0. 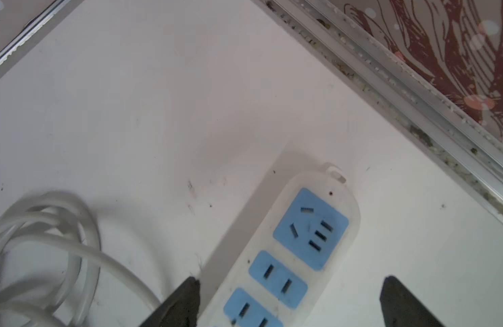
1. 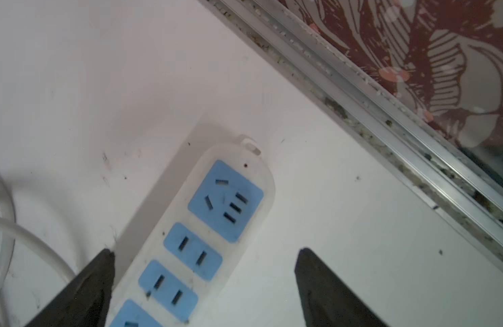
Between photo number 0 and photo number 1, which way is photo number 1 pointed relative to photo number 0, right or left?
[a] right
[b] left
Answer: a
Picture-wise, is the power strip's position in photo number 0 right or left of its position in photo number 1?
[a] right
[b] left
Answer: a
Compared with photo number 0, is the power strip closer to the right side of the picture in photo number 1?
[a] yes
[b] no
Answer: b
